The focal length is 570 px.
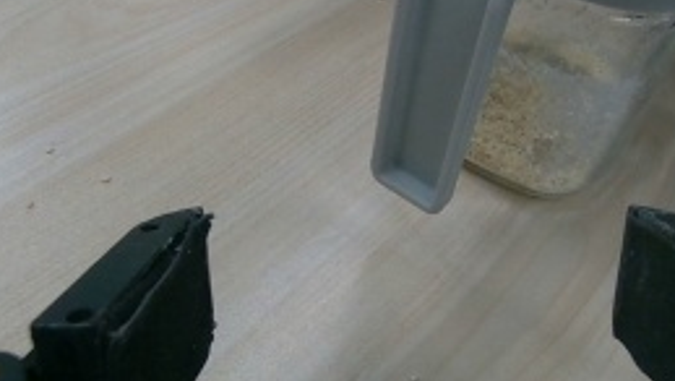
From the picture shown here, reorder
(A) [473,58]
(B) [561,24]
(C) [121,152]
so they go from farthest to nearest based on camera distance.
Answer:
(C) [121,152] → (B) [561,24] → (A) [473,58]

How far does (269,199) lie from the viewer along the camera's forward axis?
176 mm

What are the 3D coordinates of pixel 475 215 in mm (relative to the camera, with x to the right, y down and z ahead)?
(43, 8, 173)

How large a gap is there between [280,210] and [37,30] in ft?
0.428

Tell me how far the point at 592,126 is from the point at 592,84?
0.58 inches

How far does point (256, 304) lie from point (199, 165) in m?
0.054

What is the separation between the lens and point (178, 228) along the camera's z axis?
0.090 m

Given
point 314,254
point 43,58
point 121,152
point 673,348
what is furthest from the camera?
point 43,58

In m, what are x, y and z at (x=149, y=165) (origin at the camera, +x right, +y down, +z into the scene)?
(-0.059, -0.008, 0.184)

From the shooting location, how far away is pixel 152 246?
3.31 inches

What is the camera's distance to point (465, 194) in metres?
0.178

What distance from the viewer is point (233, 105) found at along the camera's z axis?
0.201m

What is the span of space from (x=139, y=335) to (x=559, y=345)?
11.4cm

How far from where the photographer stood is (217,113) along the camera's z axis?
19.9 cm

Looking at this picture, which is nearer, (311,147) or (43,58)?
(311,147)

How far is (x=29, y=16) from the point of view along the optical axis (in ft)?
0.757

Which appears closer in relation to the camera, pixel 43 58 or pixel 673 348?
pixel 673 348

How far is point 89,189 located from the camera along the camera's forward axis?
177mm

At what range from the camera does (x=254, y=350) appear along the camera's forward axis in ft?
0.478

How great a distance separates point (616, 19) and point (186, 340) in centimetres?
11.4

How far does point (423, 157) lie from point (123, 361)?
88 millimetres

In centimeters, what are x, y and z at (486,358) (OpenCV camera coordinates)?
(3.9, 4.4, 14.4)

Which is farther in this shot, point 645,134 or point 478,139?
point 645,134
